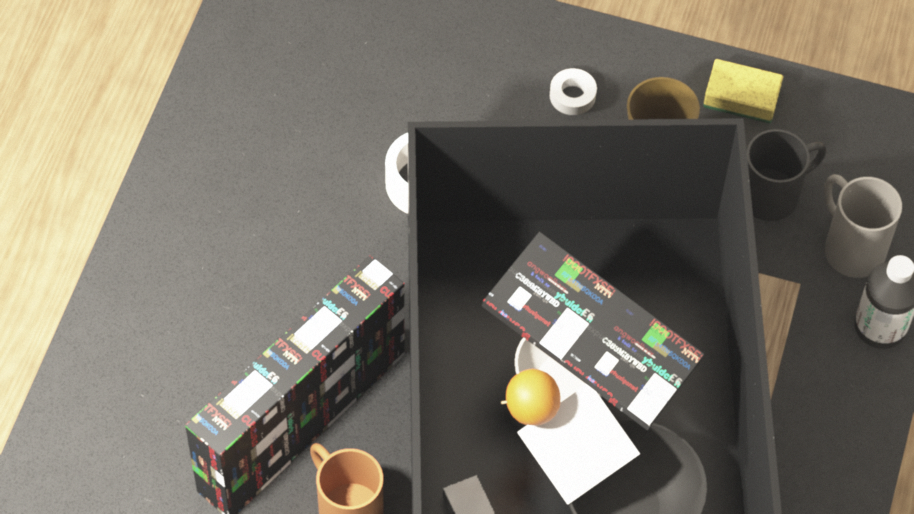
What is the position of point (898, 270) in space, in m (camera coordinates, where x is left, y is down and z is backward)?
(-0.523, 0.016, -2.904)

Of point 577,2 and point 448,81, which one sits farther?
point 577,2

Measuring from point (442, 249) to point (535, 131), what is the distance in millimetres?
236

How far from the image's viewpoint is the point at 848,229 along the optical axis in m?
2.985

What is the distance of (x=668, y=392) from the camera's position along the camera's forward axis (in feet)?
9.276

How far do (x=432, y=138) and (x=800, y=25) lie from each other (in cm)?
148.9

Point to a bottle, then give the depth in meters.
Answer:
(887, 304), 2.928 meters

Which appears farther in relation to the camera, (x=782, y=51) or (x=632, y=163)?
(x=782, y=51)

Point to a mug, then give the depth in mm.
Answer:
(860, 224), 3096 mm

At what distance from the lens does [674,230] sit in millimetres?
3093

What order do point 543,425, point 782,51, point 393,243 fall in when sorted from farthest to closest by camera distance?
point 782,51 > point 393,243 > point 543,425

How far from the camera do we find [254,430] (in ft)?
9.075

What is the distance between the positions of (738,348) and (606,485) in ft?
0.747

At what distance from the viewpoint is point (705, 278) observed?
305.9 cm

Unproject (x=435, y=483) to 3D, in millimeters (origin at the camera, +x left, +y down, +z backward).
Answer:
(25, 269, -2912)

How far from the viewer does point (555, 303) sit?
2.851 metres

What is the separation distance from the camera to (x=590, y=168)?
2993 millimetres

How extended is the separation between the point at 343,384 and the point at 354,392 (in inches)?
1.98

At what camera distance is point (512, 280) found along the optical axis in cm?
285.6
